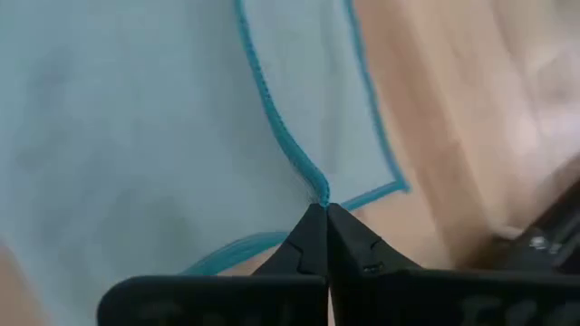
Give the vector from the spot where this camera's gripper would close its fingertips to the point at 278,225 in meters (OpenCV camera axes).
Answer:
(-0.017, 0.014, 0.050)

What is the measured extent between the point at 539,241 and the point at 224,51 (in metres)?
0.236

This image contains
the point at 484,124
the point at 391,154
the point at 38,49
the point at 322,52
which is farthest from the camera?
the point at 484,124

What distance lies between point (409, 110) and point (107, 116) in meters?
0.163

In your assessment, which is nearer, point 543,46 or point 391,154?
point 391,154

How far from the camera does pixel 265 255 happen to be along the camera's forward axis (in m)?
0.158

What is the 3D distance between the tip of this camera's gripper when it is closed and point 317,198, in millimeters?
56

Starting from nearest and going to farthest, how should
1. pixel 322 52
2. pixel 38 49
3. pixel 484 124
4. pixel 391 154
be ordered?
1. pixel 38 49
2. pixel 322 52
3. pixel 391 154
4. pixel 484 124

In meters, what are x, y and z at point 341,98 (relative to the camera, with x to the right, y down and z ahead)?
(0.028, -0.037, 0.165)

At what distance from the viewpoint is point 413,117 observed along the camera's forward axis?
18.4 centimetres

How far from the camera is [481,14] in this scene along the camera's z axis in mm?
196

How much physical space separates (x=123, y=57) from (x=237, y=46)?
5.1cm

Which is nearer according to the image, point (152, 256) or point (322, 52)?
point (152, 256)

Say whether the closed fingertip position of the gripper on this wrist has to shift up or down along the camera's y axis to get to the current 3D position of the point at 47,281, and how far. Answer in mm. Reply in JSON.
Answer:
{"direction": "down", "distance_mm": 31}

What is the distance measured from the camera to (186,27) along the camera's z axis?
135 millimetres

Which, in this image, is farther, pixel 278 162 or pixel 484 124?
pixel 484 124

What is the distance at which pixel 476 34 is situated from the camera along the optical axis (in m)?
0.196

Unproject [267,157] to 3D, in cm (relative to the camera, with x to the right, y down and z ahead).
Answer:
(-1.2, -0.4, 15.3)

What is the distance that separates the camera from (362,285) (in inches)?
2.45

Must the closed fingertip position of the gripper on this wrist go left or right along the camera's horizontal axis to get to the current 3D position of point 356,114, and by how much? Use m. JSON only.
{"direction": "right", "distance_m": 0.027}

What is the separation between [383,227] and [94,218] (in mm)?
155

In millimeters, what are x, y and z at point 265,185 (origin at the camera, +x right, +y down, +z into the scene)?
(-13, 11, 154)

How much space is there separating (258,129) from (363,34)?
0.270ft

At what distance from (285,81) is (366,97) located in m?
0.050

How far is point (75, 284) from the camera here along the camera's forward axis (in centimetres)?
12.8

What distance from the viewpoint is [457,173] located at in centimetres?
20.0

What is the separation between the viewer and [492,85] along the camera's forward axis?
20.5 centimetres
